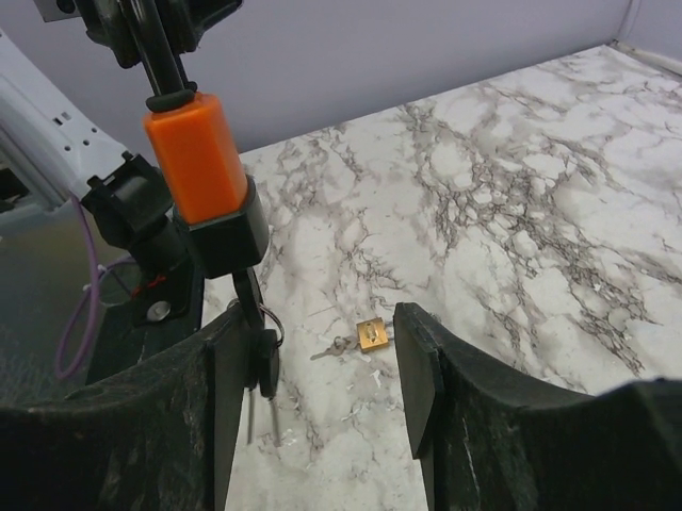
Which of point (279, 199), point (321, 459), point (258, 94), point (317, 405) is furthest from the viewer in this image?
point (258, 94)

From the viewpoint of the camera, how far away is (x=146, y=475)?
6.5 cm

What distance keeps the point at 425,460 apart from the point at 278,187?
56.2cm

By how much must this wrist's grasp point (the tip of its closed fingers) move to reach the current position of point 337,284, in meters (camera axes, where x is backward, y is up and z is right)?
(-0.317, -0.012, 0.000)

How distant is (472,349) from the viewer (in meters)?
0.098

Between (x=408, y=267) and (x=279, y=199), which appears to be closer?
(x=408, y=267)

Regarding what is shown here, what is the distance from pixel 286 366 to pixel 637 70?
0.677 m

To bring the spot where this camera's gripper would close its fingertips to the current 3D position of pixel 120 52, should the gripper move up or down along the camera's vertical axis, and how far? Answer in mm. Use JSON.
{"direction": "up", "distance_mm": 69}

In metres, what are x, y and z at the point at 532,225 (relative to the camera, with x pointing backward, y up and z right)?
(-0.462, 0.036, 0.209)

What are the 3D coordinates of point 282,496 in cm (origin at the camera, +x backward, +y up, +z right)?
(-32.5, -18.7, -4.7)

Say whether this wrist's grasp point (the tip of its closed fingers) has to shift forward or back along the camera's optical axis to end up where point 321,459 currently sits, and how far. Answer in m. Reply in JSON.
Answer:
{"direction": "forward", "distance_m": 0.189}

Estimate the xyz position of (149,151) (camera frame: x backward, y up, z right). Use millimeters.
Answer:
(-744, 189, -345)

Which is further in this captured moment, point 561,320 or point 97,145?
point 97,145

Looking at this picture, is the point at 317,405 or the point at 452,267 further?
the point at 452,267

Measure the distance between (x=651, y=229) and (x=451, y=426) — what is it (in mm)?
455

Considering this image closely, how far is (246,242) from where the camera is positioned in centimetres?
11.0

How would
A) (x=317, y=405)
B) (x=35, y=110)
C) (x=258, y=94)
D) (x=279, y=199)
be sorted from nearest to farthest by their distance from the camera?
(x=317, y=405), (x=35, y=110), (x=279, y=199), (x=258, y=94)

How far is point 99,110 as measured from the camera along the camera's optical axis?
682 mm

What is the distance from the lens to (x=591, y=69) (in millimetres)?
664

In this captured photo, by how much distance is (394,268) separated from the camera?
463 mm

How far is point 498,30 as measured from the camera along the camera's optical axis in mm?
698

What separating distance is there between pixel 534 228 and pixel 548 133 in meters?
0.192

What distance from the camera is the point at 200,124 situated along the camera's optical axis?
0.096 meters

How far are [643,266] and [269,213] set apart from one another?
44.0 centimetres

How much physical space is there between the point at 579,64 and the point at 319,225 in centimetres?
52.2

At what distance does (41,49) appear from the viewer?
0.608 m

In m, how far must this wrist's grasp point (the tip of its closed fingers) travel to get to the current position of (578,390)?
0.278
